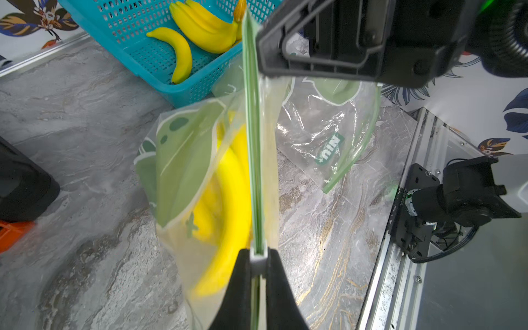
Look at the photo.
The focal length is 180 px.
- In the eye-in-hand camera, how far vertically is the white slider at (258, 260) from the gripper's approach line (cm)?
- Up: 1.0 cm
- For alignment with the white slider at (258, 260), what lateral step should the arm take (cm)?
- Left: 0.1 cm
